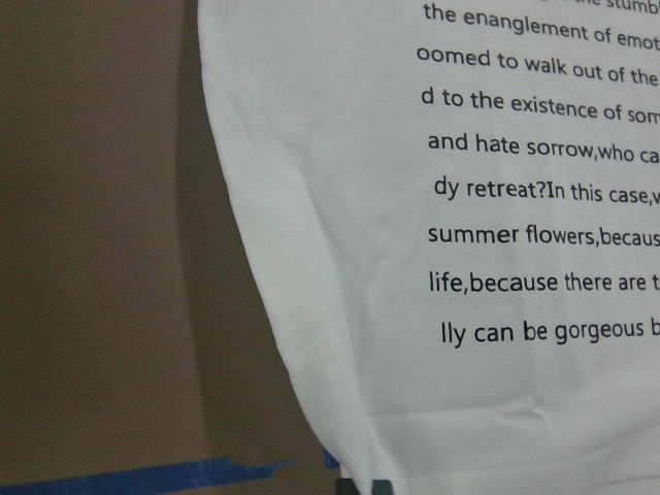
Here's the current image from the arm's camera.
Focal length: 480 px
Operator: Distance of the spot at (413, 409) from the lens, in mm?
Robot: approx. 203 mm
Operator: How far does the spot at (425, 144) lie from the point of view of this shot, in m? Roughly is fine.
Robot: approx. 0.23 m
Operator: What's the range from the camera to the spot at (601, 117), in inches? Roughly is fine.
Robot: approx. 10 in
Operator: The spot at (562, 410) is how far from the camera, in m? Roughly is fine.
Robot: approx. 0.22 m
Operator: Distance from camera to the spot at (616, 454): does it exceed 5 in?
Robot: yes
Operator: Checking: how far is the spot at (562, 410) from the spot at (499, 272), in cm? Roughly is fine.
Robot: approx. 7 cm
